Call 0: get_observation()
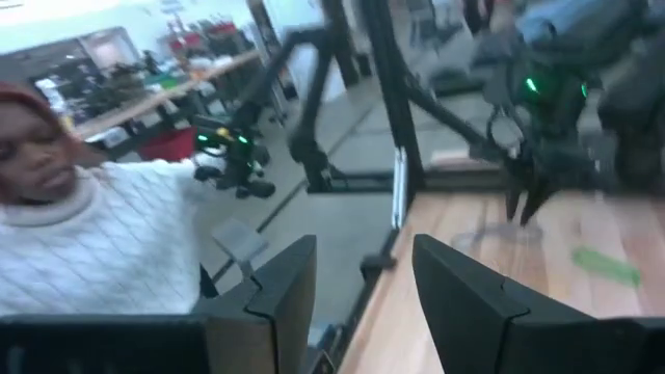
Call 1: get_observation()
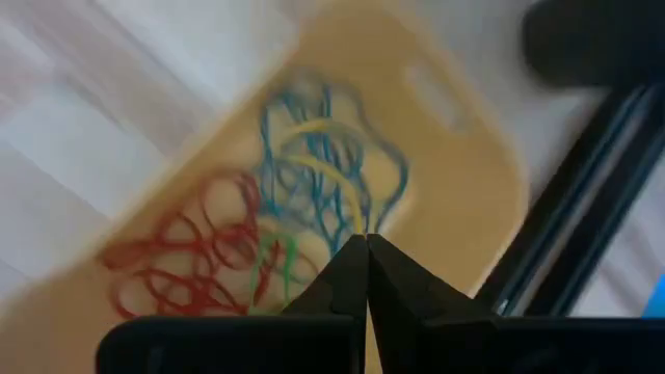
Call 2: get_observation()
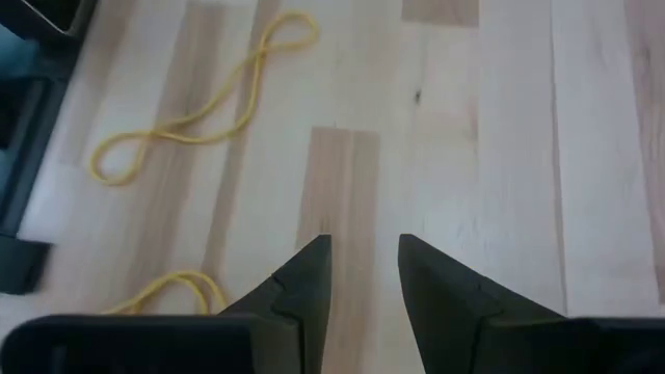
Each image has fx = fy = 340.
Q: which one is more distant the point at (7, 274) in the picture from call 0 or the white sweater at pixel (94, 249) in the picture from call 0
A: The white sweater at pixel (94, 249) in the picture from call 0
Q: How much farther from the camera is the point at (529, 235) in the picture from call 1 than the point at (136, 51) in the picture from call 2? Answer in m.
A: 0.077 metres
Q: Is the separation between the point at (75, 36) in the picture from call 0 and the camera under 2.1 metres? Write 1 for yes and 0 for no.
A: 0
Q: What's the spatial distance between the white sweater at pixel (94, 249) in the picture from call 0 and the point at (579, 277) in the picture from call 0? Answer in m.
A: About 0.731 metres
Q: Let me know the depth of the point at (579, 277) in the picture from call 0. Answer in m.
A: About 0.435 metres
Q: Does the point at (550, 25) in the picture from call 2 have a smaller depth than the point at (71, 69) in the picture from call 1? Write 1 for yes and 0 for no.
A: 0
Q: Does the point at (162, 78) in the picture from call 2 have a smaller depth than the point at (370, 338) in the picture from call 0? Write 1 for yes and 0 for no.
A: 1
